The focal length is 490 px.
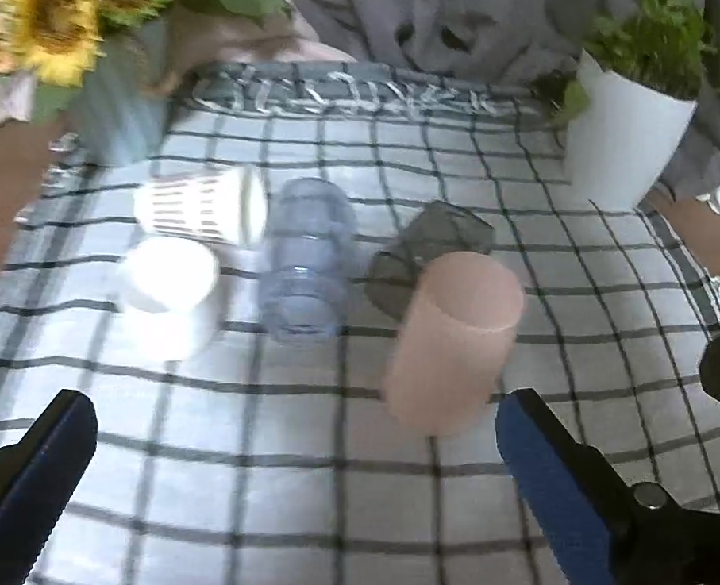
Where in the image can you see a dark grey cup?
(425, 244)

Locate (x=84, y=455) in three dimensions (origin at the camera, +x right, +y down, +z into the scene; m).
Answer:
(-0.059, 0.038, 0.091)

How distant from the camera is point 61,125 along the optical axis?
0.52m

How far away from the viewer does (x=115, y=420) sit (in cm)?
28.3

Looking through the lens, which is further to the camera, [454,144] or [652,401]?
[454,144]

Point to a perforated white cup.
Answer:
(203, 213)

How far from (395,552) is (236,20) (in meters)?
0.55

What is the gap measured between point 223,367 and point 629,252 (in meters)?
0.40

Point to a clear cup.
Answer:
(306, 272)

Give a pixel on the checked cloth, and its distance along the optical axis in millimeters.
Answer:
[271,510], 262 millimeters

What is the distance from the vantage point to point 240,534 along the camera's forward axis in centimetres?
25.0

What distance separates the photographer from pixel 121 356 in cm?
31.6

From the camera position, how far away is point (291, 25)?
0.54 meters

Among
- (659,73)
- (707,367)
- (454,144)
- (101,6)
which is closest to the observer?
(707,367)

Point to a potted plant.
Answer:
(632, 129)

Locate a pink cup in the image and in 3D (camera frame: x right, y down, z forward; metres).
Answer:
(449,344), at (0.046, 0.026, 0.245)

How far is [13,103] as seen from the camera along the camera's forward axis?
0.51 meters

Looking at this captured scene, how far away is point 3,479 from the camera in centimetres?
6.4

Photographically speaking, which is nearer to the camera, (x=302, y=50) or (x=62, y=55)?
(x=62, y=55)

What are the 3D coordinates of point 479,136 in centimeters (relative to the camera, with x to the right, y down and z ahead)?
(14.8, -18.3, 55.5)

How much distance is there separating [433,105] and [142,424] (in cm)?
48.2

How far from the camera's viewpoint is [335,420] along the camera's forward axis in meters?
0.31

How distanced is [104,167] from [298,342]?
1.019ft
